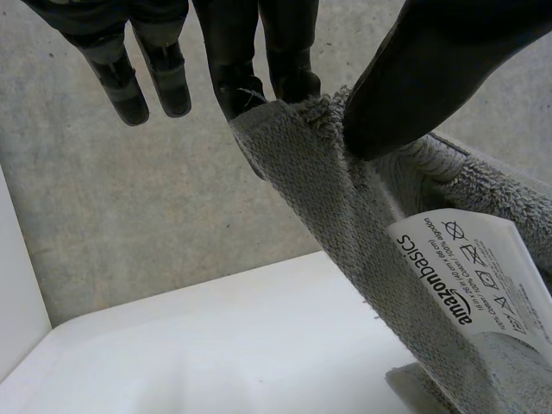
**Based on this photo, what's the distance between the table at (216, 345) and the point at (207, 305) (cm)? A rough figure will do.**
15 centimeters

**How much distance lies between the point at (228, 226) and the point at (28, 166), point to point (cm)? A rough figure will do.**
37 centimeters

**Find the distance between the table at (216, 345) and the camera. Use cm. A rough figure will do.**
41 centimeters

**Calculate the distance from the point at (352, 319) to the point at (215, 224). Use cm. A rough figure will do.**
36 centimeters

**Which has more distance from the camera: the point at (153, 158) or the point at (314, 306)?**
the point at (153, 158)

